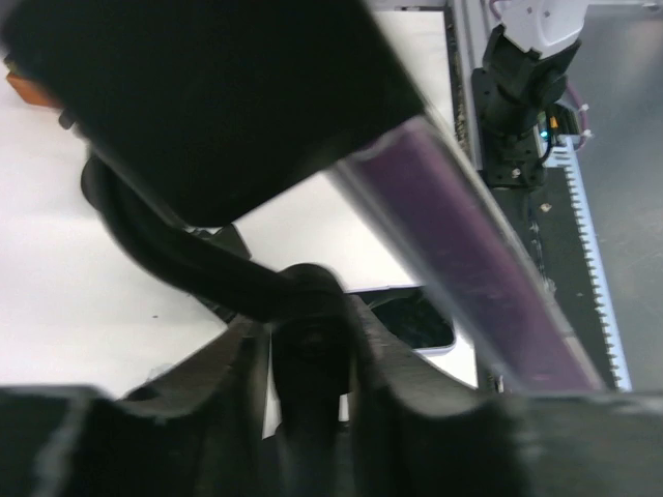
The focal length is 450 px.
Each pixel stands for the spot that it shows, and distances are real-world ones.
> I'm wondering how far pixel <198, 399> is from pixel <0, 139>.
I get 711 millimetres.
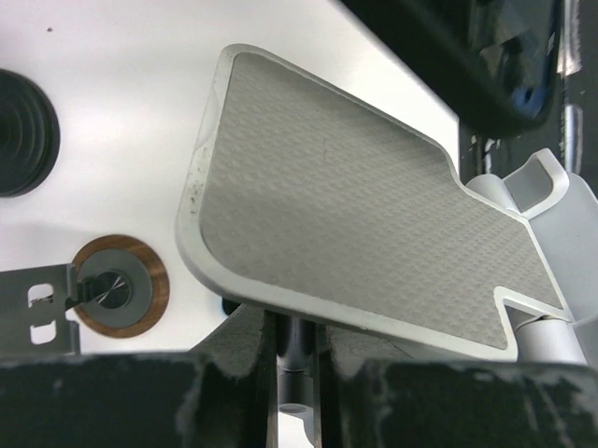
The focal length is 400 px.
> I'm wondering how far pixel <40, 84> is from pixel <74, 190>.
I get 97 millimetres.
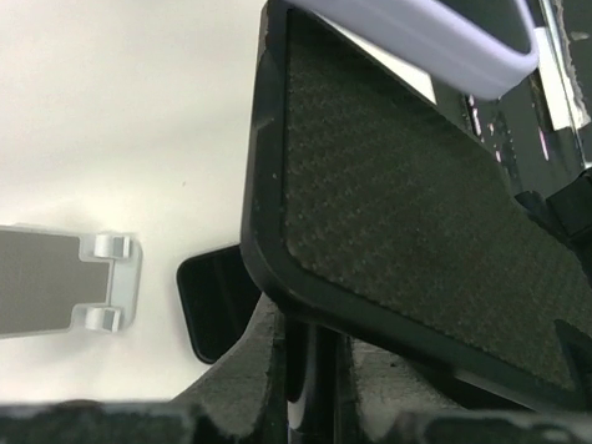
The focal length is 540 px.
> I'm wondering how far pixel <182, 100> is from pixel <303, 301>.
I get 353 millimetres.
